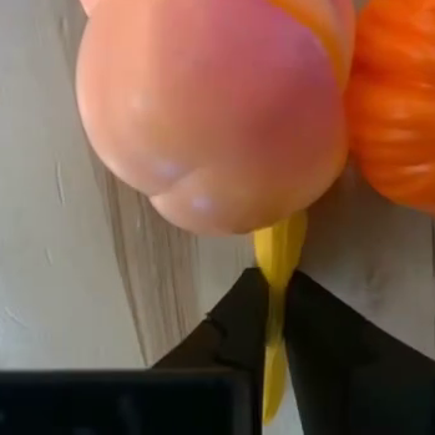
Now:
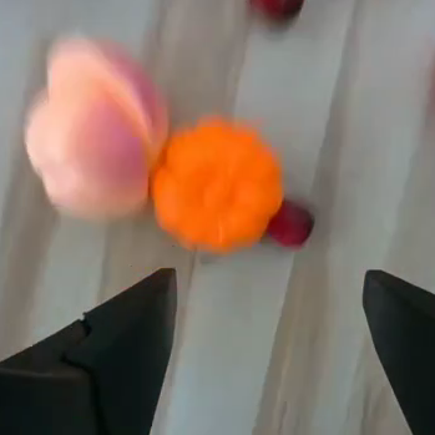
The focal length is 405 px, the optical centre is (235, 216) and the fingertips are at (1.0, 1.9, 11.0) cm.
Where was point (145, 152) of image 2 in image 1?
[331, 57]
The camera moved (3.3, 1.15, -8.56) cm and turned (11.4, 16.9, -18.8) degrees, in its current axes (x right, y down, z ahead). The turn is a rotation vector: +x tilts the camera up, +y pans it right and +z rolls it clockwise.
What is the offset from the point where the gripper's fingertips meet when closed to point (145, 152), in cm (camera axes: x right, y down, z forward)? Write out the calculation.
Same point in image 1: (331, 57)
Lens distortion: small
With the camera's turn undone = (331, 57) rotated by (-11.4, -16.9, 18.8) degrees = (239, 164)
Disparity in x = 239 − 145 = 94 px
Pixels from centre = 239 − 235 = 4 px
Depth = (focal length × move right − pixels from centre × move ahead) / disparity = (405 × 3.3 − 4 × (-8.56)) / 94 = (1336.5 − (-34.24)) / 94 = 1370.74 / 94 = 14.6 cm
Right of the camera = (x − centre x) × depth / focal length = (145 − 235) × 14.6 / 405 = -3.2 cm
Down from the camera = (y − centre y) × depth / focal length = (152 − 216) × 14.6 / 405 = -2.3 cm
Offset = (right, down, depth) − fingertips = (-3.2, -2.3, 14.6) − (1.0, 1.9, 11.0) = (-4.2, -4.2, 3.6) cm
If I closed now, would that point be between the fingertips? no
